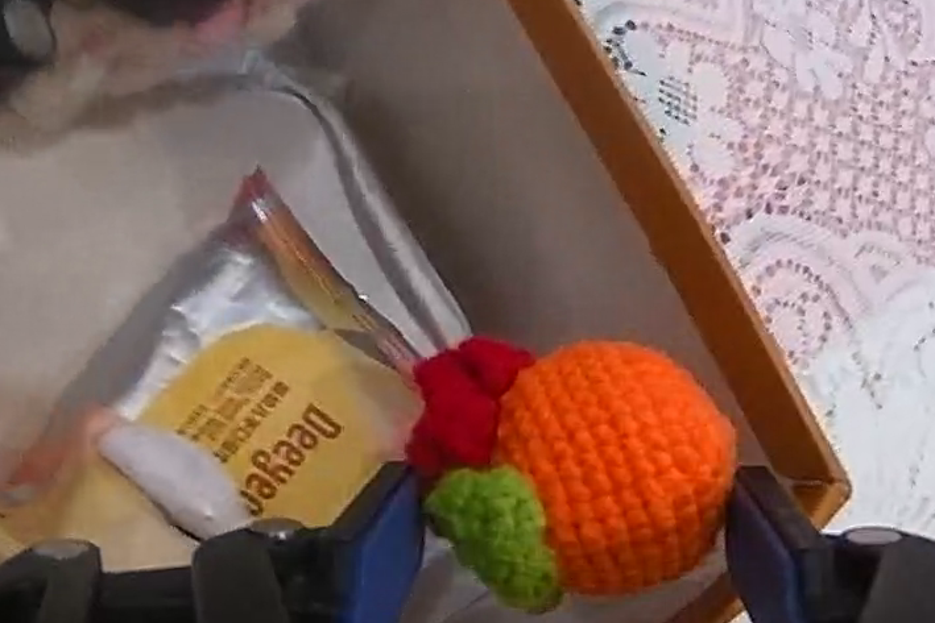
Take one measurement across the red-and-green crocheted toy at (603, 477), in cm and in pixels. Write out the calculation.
Physical size: about 4.4 cm
Edges: (420, 472), (731, 481)
Apparent size = sqrt((731 - 420)^2 + (481 - 472)^2) = 311 px
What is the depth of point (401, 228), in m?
0.258
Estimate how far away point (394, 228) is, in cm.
25.6
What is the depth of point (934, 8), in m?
0.437
